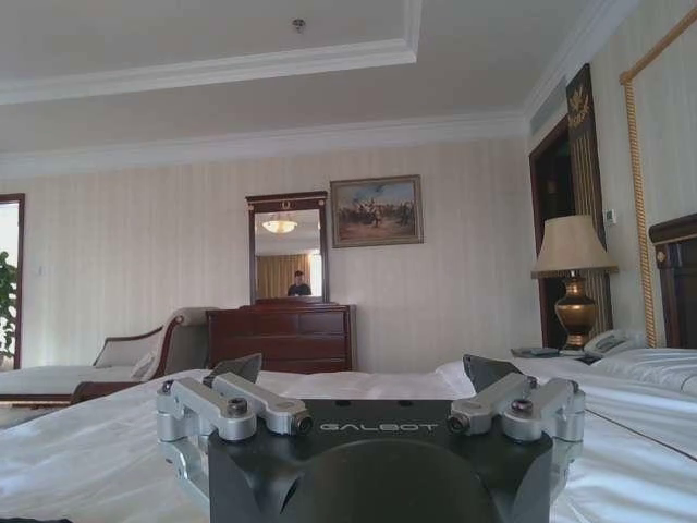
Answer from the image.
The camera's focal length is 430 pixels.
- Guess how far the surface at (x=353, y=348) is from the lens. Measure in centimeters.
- About 367.6 centimeters.
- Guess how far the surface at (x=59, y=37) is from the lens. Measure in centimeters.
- About 261.6 centimeters.
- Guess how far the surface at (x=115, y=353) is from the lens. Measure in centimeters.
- About 381.5 centimeters.
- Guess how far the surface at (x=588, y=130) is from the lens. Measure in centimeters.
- About 251.7 centimeters.
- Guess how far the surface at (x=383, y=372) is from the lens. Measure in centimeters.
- About 365.9 centimeters.
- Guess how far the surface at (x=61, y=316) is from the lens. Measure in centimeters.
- About 403.6 centimeters.
